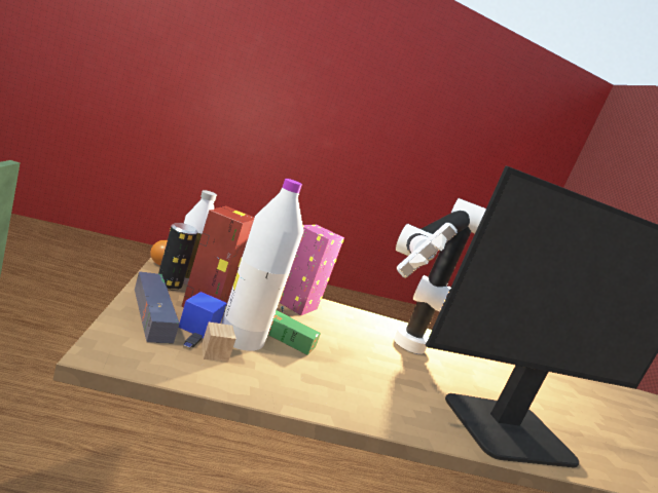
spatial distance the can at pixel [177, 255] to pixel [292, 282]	26.6 cm
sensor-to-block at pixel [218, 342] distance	73.9 cm
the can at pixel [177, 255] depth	90.5 cm
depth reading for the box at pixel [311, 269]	101.2 cm
